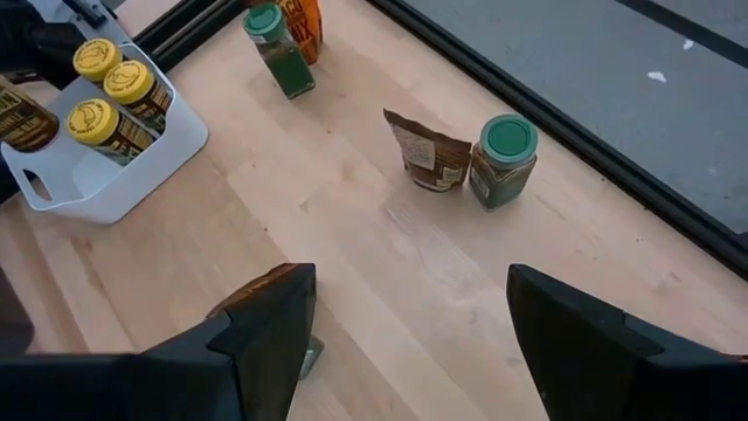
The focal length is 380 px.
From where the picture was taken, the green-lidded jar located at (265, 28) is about 393 millimetres away.
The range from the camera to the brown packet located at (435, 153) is 338 millimetres.
